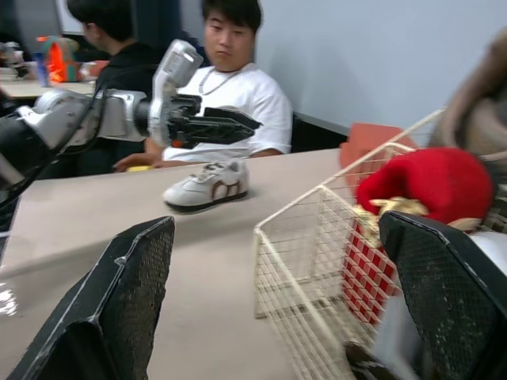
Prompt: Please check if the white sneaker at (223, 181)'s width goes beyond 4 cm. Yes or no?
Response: Yes

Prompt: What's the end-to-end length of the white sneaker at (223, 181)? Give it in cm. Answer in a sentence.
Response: Measured end to end, the white sneaker at (223, 181) is approximately 14.8 cm.

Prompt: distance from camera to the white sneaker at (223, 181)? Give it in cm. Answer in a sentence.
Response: In this image, the depth of the white sneaker at (223, 181) is roughly 52.4 cm.

